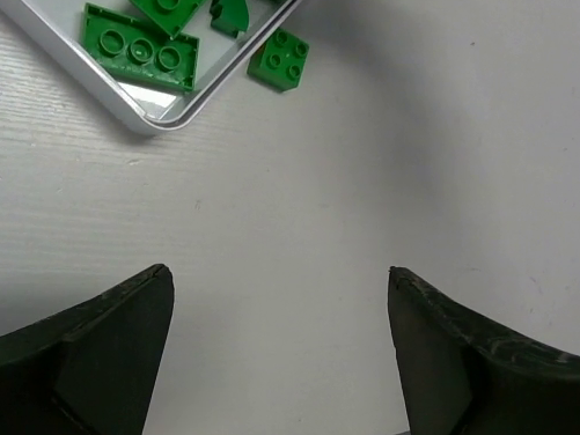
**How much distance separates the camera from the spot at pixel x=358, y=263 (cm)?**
Approx. 38.0 cm

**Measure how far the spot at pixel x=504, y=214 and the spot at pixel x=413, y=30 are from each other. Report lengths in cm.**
Approx. 22.0 cm

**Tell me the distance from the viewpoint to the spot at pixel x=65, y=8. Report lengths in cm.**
Approx. 24.8 cm

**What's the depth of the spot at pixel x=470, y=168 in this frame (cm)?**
Approx. 44.7 cm

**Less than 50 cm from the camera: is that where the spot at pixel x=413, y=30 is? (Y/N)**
Y

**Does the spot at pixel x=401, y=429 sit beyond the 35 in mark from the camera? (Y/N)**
N

